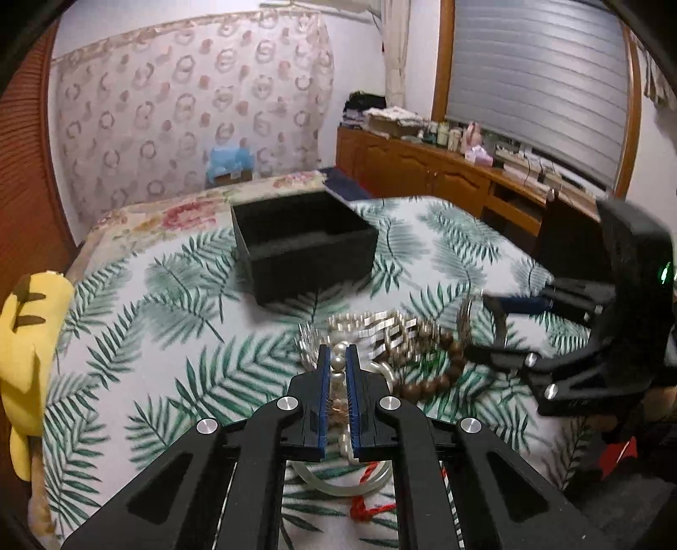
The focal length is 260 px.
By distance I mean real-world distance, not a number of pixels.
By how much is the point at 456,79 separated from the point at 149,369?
2261 mm

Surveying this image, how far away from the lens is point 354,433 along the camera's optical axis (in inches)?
2.66

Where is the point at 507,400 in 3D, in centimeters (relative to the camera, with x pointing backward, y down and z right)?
(-17.0, 9.5, 14.2)

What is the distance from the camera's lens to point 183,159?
5.075 ft

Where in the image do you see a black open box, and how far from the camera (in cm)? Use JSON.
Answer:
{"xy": [313, 271], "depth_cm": 23.9}

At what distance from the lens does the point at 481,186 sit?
3.757 ft

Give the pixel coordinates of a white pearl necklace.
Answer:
(339,372)

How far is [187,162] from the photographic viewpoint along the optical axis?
158.1cm

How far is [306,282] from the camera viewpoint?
0.244 metres

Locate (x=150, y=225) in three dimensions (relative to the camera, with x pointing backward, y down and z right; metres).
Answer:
(-0.915, -0.277, -0.838)

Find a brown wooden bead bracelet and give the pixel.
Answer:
(440,377)

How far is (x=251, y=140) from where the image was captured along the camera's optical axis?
175.5 centimetres

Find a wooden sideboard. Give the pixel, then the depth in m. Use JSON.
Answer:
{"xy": [423, 165], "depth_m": 1.433}

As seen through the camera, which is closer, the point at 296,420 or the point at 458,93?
the point at 296,420

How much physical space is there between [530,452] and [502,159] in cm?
176.9

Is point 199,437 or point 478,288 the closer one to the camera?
point 199,437

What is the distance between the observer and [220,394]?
0.166 meters

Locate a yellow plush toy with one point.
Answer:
[26, 339]

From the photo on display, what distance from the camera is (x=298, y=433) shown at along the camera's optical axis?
67mm

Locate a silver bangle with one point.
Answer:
(466, 322)

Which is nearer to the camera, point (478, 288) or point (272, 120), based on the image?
point (478, 288)

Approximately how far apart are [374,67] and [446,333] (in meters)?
2.581

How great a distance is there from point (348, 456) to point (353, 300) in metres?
0.147
